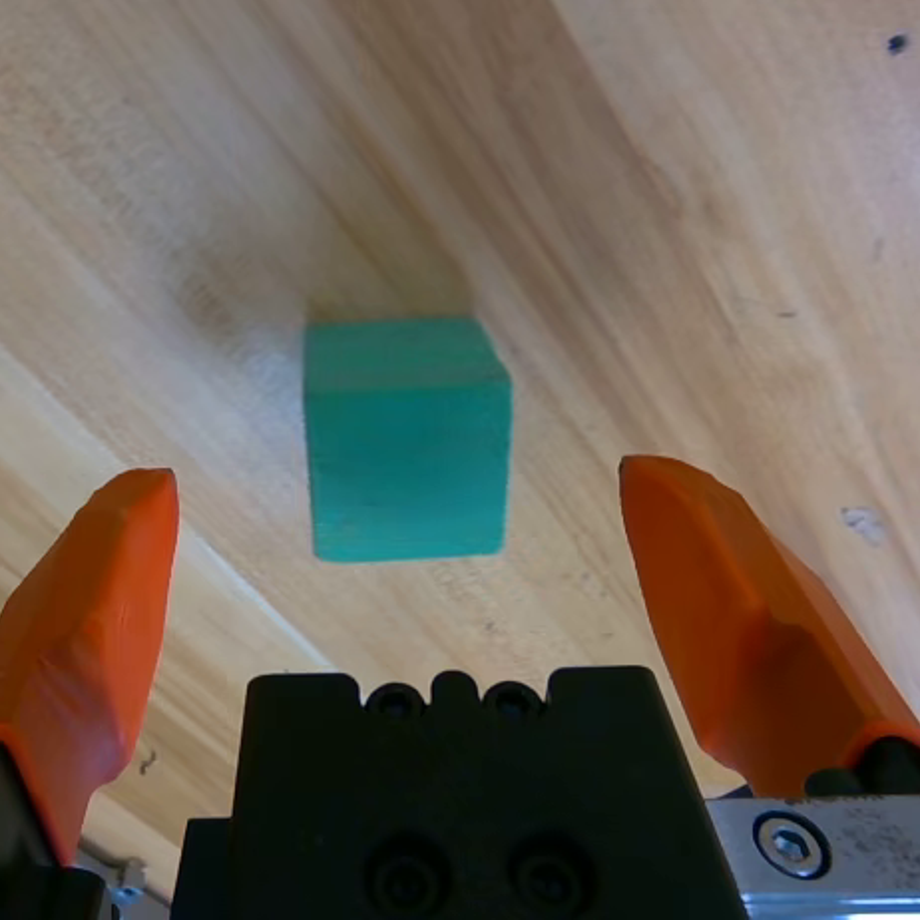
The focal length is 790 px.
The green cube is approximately 0.04 m in width.
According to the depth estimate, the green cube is 0.15 m from the camera.
